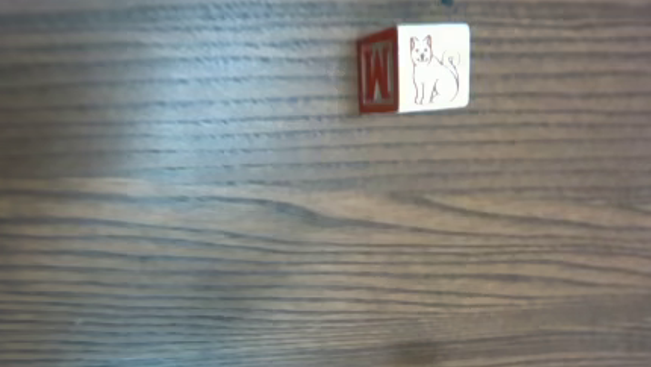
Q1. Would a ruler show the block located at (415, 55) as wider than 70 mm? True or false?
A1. False.

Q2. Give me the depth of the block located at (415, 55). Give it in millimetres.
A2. It's roughly 173 mm from the lens.

